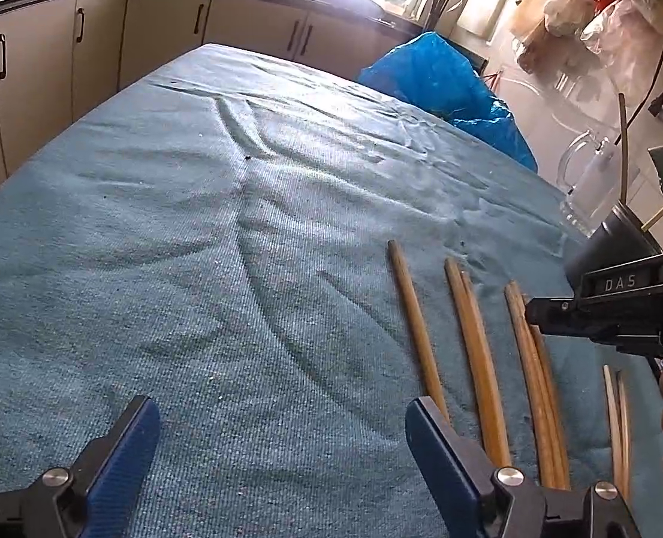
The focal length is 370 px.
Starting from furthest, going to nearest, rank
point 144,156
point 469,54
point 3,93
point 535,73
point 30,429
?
point 469,54 → point 535,73 → point 3,93 → point 144,156 → point 30,429

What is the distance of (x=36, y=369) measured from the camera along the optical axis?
0.098 meters

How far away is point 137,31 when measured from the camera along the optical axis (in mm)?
1118

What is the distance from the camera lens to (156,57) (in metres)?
1.217

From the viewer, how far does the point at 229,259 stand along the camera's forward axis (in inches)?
6.85

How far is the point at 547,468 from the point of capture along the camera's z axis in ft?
0.497

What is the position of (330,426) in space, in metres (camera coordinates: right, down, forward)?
(0.000, 0.060, 0.134)

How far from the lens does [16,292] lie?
0.371ft

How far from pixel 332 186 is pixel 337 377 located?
149mm

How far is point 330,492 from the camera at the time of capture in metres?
0.114

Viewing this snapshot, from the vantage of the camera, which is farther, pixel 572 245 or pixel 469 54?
pixel 469 54

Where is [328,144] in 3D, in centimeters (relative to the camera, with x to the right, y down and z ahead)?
(-0.1, -10.8, 30.8)

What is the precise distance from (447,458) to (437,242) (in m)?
0.197

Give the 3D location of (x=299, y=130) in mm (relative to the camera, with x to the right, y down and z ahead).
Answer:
(-26, -123, 310)

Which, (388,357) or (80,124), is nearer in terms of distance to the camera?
(388,357)

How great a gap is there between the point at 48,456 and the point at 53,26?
3.994 feet

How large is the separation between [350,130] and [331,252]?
7.91 inches

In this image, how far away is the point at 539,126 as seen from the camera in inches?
35.52

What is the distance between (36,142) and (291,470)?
4.147ft

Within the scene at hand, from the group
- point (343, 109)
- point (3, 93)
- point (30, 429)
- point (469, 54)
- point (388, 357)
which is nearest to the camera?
point (30, 429)

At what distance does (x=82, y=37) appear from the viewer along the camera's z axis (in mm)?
854

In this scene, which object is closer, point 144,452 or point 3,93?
point 144,452
